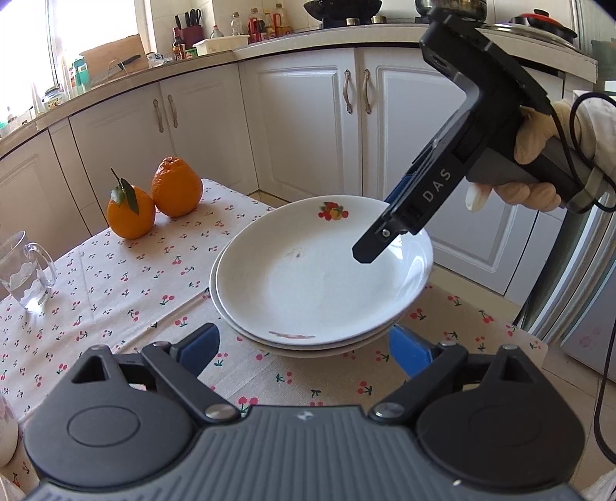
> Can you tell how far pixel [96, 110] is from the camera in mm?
The picture puts pixel [96, 110] at a depth of 721 mm.
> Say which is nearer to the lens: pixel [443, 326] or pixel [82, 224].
Pixel [443, 326] and pixel [82, 224] differ in depth, and the closer of them is pixel [443, 326].
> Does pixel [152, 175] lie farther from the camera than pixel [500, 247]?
yes
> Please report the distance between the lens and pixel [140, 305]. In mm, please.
The camera is separated from pixel [140, 305] by 273 mm.
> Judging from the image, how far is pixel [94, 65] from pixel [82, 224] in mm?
The distance from pixel [94, 65] to pixel [82, 224] is 808 mm.
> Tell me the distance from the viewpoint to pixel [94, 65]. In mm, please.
The distance between the lens and pixel [94, 65] is 849 mm.
